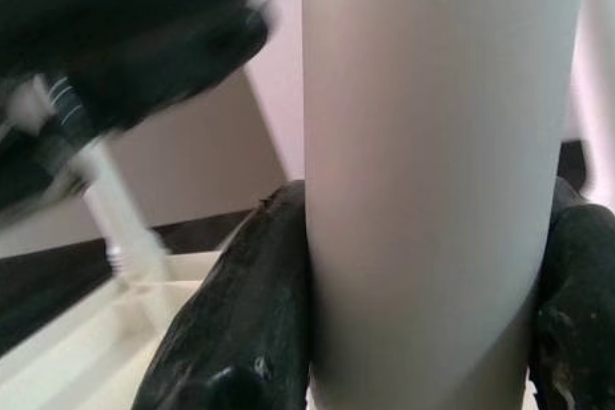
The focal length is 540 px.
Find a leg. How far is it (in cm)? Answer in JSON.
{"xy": [435, 107], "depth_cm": 5.9}
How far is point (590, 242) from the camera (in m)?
0.07
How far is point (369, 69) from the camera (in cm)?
6.0
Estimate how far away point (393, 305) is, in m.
0.07
